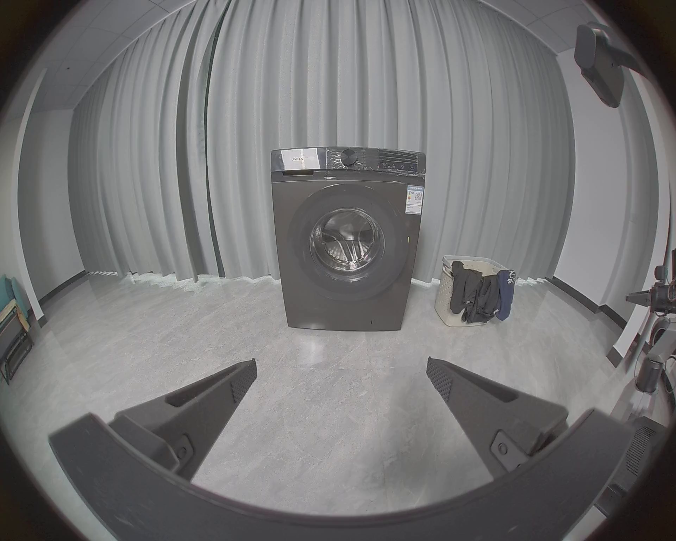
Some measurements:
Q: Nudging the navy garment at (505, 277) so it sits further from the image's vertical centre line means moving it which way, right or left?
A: right
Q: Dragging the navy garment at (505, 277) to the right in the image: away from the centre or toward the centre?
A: away from the centre
